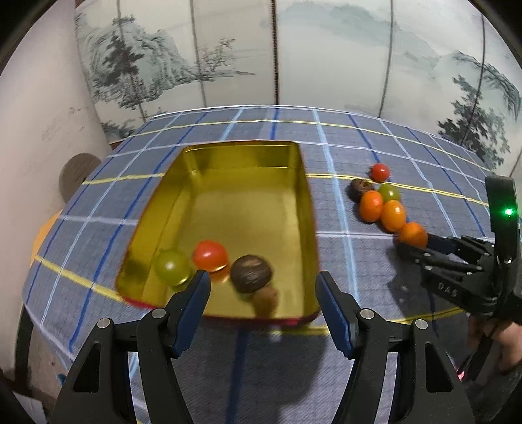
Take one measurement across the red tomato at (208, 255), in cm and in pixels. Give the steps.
Actual size ~ 3.4 cm
Opposite edges: (194, 250), (227, 262)
Size in the image = sqrt((227 - 194)**2 + (262 - 250)**2) = 35 px
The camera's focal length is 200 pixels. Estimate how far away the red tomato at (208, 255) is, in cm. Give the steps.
Depth = focal length * actual size / size in the image = 200 * 3.4 / 35 = 19.4 cm
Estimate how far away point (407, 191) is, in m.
0.267
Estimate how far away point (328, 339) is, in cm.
14.9
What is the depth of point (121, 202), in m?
0.280
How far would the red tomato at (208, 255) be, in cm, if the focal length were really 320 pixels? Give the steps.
Depth = focal length * actual size / size in the image = 320 * 3.4 / 35 = 31.1 cm
